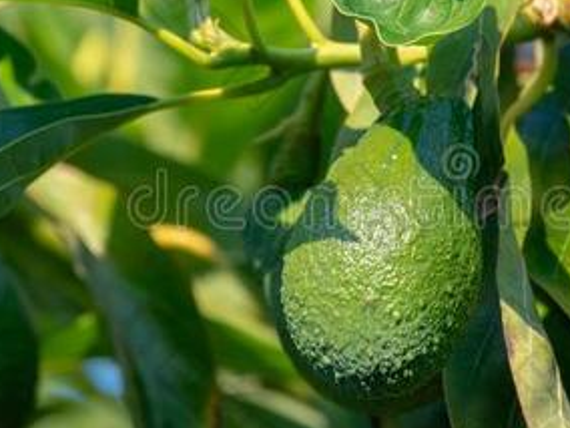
The camera depth at the second avocado seen at (384, 260) is 0.940 m.
The second avocado seen at (384, 260) has a width of 0.061 m.
The longest side of the second avocado seen at (384, 260) is approximately 0.098 m.
